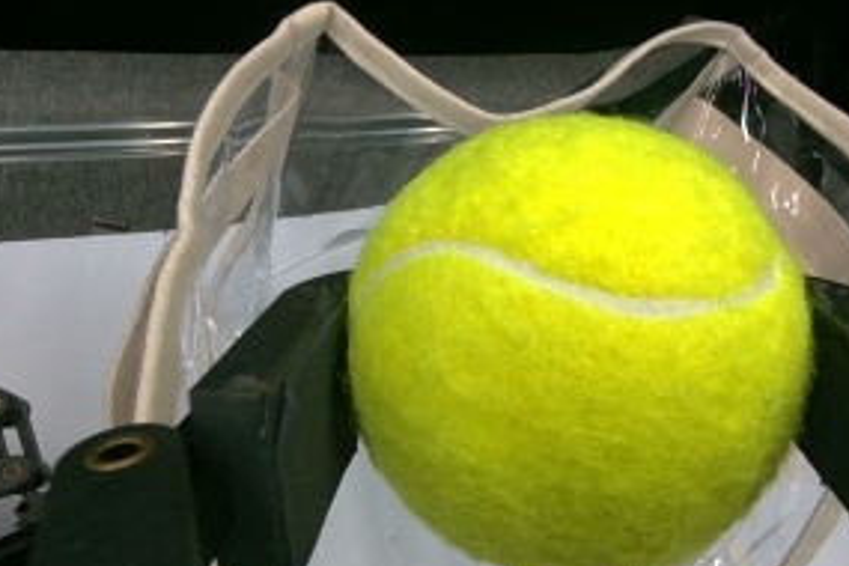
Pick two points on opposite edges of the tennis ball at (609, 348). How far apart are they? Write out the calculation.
Real span ~ 5.9 cm
Edge pixels: (350, 348), (811, 348)
Span in the image = 811 - 350 = 461 px
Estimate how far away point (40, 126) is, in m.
1.15
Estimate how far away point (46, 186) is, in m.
1.09
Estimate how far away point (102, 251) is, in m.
0.35
